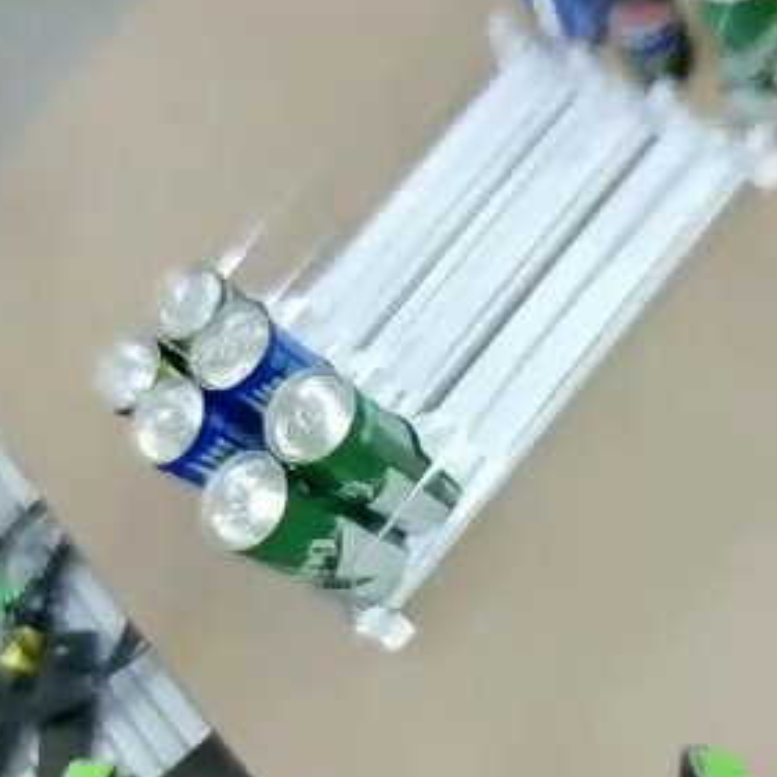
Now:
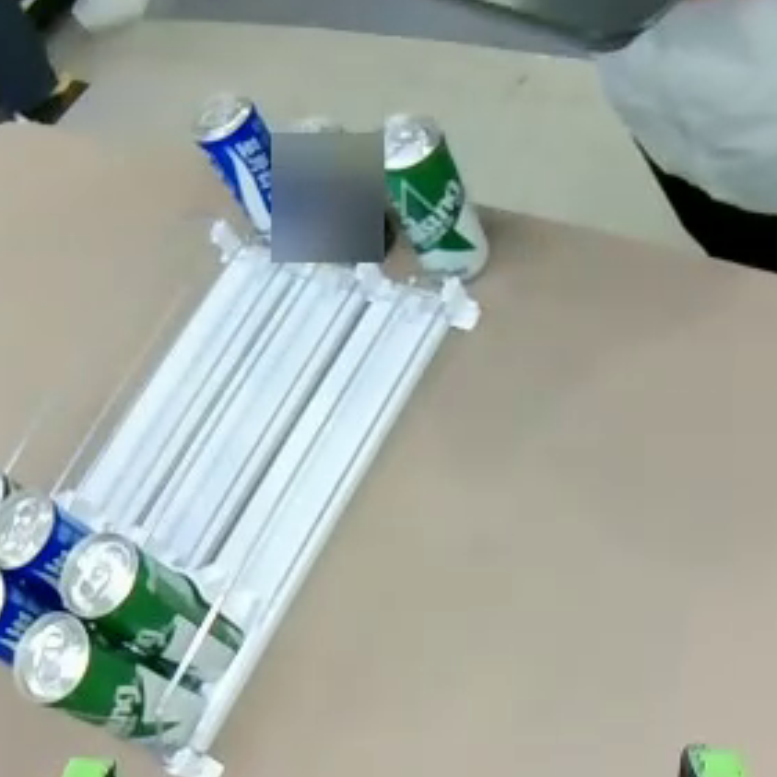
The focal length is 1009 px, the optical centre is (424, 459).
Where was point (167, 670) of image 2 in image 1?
[372, 523]
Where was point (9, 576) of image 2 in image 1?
[211, 397]
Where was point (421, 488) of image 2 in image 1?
[688, 361]
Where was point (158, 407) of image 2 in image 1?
[406, 216]
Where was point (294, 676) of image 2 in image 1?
[512, 547]
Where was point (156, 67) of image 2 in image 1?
out of view
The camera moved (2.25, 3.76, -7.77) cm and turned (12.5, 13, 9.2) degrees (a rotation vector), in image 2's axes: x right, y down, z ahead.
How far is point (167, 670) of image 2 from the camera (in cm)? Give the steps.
Same point in image 1: (372, 523)
Lens distortion: too large to triangulate
Depth by eye ≈ 58.9 cm
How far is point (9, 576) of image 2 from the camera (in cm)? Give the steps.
Same point in image 1: (211, 397)
Lens distortion: too large to triangulate
Depth by eye ≈ 57.3 cm
